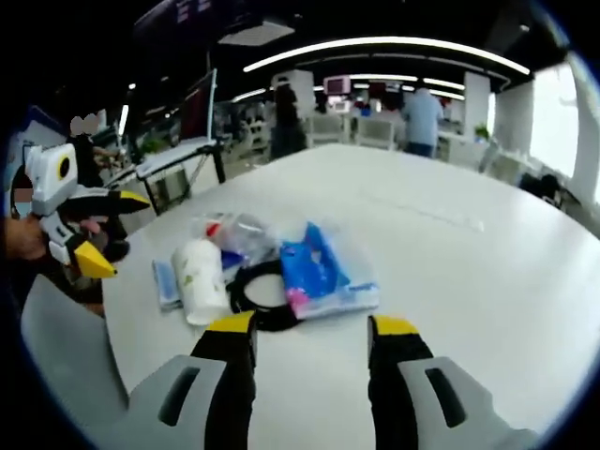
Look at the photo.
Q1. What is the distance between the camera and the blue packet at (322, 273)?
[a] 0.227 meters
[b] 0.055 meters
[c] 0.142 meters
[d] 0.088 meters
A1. [a] 0.227 meters

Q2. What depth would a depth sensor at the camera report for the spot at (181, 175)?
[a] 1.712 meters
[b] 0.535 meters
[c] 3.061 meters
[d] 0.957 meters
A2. [a] 1.712 meters

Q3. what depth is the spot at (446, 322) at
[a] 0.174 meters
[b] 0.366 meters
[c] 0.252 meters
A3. [a] 0.174 meters

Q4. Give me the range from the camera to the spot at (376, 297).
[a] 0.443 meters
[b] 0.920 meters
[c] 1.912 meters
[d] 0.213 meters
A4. [d] 0.213 meters

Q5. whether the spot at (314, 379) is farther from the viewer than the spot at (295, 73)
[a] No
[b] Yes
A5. [a] No

